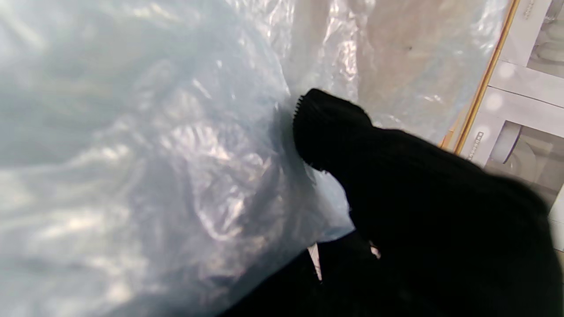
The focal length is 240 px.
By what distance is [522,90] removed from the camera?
0.374 metres

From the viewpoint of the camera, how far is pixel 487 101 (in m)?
0.385

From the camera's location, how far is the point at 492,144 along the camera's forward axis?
1.273ft

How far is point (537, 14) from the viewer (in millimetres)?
379

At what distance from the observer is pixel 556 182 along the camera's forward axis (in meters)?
0.375

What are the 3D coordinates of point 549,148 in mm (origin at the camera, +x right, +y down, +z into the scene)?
(424, -15, 372)

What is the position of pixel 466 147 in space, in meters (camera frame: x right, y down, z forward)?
(0.306, -0.017, 0.396)

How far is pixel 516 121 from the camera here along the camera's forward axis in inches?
14.89

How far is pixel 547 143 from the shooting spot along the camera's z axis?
1.222 feet

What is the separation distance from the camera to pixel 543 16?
1.240 feet

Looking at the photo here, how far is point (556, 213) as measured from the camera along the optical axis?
378 mm

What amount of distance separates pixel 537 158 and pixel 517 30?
210mm

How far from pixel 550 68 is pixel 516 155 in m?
0.146

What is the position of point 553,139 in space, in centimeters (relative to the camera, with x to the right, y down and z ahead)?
(42.8, -2.9, 37.1)
